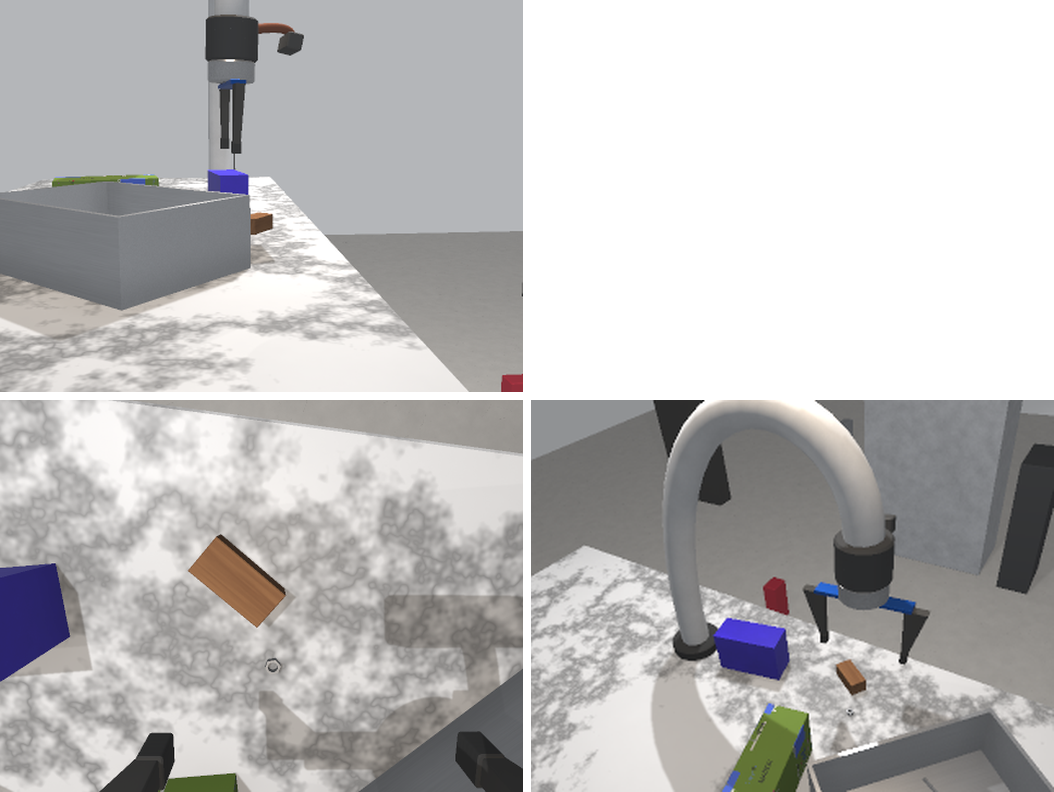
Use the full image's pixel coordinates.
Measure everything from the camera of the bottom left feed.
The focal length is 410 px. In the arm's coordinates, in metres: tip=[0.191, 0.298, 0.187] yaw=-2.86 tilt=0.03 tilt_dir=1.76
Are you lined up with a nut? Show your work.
Nut: pixel (272, 670)
Spot straight below the gripper: (295, 641)
Error right in the picture ≈ -0.016 m
Error up in the picture ≈ -0.020 m
Picture right, in the arm's axes = (cos(yaw), sin(yaw)) = (cos(-2.86), sin(-2.86)) = (-0.961, -0.278)
Picture up, in the arm's axes = (-sin(yaw), cos(yaw)) = (0.278, -0.961)
Move = error right × picture right + error up × picture up = -0.016 × (-0.961, -0.278) + (-0.020) × (0.278, -0.961) = (0.010, 0.024) m
New position = tip + move = (0.191, 0.298) + (0.010, 0.024) = (0.201, 0.322) m
Distance to move = √(0.010² + 0.024²) = 0.026 m
Lined up (within 0.02 m)? 0.026 ≥ 0.02, so no
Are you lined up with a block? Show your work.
Block: pixel (237, 580)
Spot straight below the gripper: (295, 641)
Error right in the picture ≈ -0.037 m
Error up in the picture ≈ 0.047 m
Picture right, in the arm's axes = (cos(yaw), sin(yaw)) = (cos(-2.86), sin(-2.86)) = (-0.961, -0.278)
Picture up, in the arm's axes = (-sin(yaw), cos(yaw)) = (0.278, -0.961)
Move = error right × picture right + error up × picture up = -0.037 × (-0.961, -0.278) + 0.047 × (0.278, -0.961) = (0.049, -0.035) m
New position = tip + move = (0.191, 0.298) + (0.049, -0.035) = (0.240, 0.263) m
Distance to move = √(0.049² + (-0.035)²) = 0.060 m
Lined up (within 0.02 m)? 0.060 ≥ 0.02, so no
